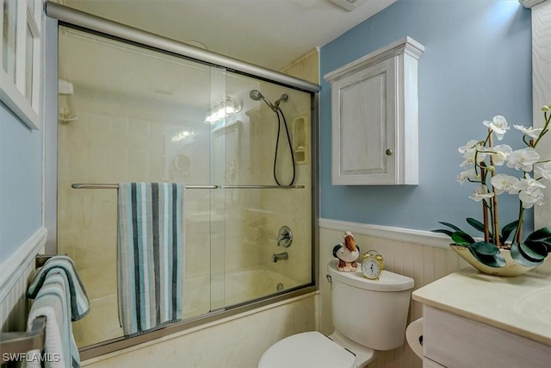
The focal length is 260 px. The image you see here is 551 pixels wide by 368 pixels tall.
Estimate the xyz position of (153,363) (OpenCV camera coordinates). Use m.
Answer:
(-0.58, 0.86, 1.26)

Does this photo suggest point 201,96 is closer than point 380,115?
No

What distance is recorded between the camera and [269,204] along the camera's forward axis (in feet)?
6.51

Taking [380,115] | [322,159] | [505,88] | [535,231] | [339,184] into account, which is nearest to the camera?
[535,231]

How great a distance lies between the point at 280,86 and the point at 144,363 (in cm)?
176

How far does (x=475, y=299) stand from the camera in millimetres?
732

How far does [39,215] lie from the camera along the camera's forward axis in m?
0.96

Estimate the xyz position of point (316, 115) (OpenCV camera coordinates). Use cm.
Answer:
(29, -49, 188)

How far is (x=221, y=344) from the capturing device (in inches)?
57.1

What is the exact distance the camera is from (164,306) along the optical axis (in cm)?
125

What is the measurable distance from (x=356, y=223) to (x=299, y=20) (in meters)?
1.28

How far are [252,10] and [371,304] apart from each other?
1.69 meters

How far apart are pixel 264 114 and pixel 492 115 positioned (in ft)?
4.33

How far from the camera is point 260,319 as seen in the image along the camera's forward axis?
5.26 feet

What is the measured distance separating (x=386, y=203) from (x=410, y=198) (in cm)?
13

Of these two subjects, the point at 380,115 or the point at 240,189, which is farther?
the point at 240,189

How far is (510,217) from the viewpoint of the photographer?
103 cm

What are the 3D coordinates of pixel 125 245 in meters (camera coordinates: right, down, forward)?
(-0.67, 0.27, 1.17)

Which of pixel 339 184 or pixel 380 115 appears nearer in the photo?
pixel 380 115

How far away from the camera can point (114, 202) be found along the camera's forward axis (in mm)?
1444

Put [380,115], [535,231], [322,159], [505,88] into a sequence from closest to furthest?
[535,231] → [505,88] → [380,115] → [322,159]

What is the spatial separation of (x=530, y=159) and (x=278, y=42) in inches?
61.8

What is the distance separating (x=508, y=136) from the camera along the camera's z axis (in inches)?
40.6
